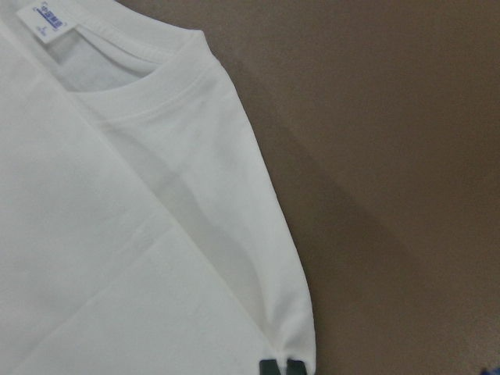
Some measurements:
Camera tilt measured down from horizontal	82 deg
